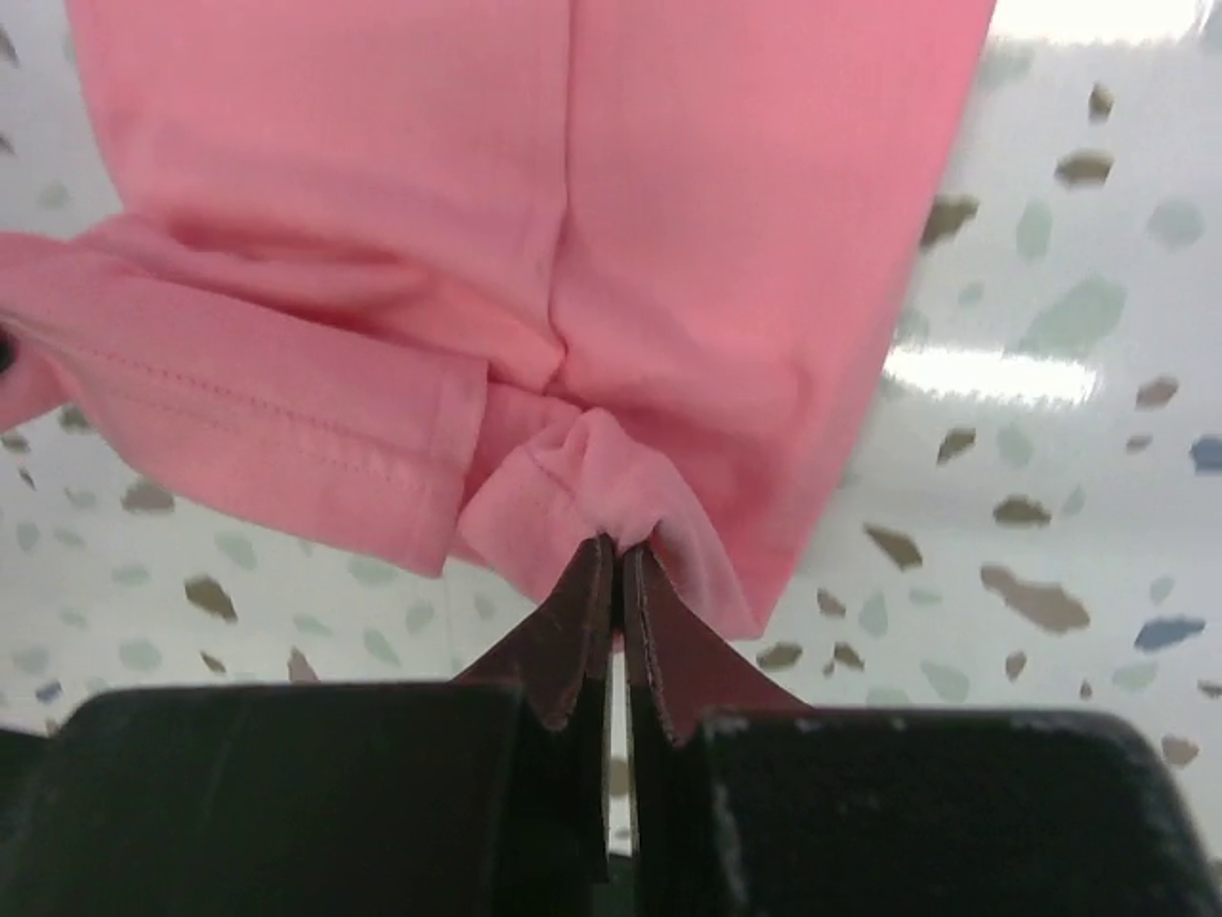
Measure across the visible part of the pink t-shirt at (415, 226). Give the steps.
Actual size ≈ 19.5 cm
Endpoints: (107, 162), (891, 325)
Apparent size = sqrt((891 - 107)^2 + (325 - 162)^2) = 801 px
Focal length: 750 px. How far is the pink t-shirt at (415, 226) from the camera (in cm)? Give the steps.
Depth = focal length * actual size / apparent size = 750 * 19.5 / 801 = 18.3 cm
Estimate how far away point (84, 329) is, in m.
0.155
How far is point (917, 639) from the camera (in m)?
0.206
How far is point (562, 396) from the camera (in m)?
0.183
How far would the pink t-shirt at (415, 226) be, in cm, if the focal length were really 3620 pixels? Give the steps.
Depth = focal length * actual size / apparent size = 3620 * 19.5 / 801 = 88.1 cm
